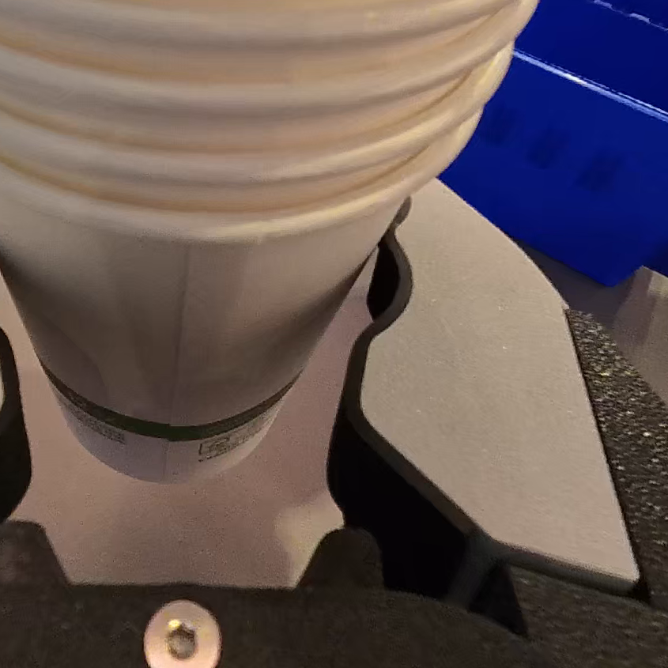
The spot at <403, 601> vs the spot at <44, 390>: is the first one nearer the camera?
Answer: yes
Distance, the spot at <653, 211> to the spot at <661, 219>? Use cm.
Answer: 0.5
Which is nearest the camera out of the spot at <399, 137> and the spot at <83, 370>?
Answer: spot at <399, 137>
Range to the spot at <530, 171>? Use cm.
Answer: 32.3
I want to know how far the spot at <661, 219> is from the camera. Use cm.
Answer: 31.4
How far from the camera would you say the spot at <653, 211> is? Use cm.
Answer: 31.1
Distance of the spot at <403, 601> relative to the spot at <530, 171>? Use cm.
Answer: 29.5
